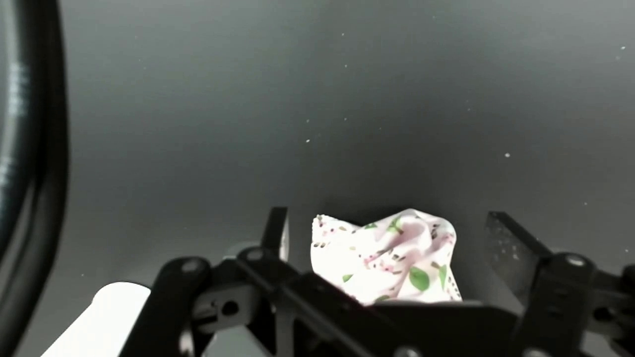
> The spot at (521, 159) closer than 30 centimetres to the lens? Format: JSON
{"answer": true}
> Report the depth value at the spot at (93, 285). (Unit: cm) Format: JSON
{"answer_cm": 32.0}
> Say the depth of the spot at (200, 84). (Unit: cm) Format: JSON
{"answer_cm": 23.8}
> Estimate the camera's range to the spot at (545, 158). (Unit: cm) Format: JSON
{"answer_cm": 21.3}
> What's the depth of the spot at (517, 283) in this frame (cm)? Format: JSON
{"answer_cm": 13.4}
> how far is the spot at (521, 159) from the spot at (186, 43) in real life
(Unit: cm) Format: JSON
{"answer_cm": 21.8}
